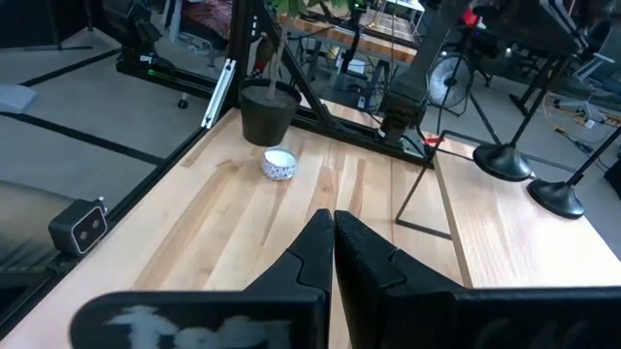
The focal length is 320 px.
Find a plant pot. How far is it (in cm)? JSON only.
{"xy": [268, 114], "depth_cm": 56.5}
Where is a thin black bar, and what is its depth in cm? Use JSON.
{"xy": [132, 153], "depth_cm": 174.8}
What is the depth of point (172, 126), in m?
2.035
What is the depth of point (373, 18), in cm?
178.8
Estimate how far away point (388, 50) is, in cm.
151.8
